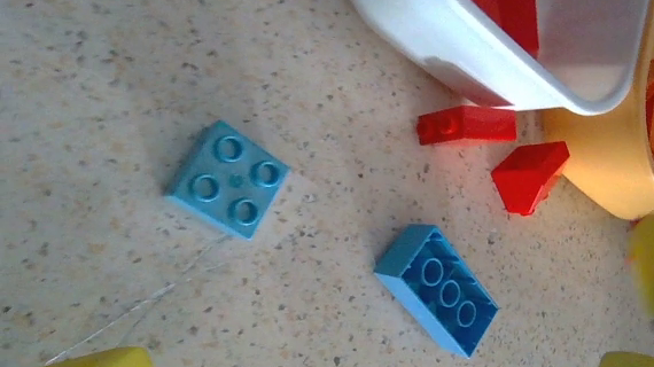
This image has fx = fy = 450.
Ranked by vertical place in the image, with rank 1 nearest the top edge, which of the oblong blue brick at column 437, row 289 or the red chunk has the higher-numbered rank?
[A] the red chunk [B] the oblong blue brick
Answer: B
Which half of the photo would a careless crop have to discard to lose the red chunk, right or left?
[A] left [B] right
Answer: B
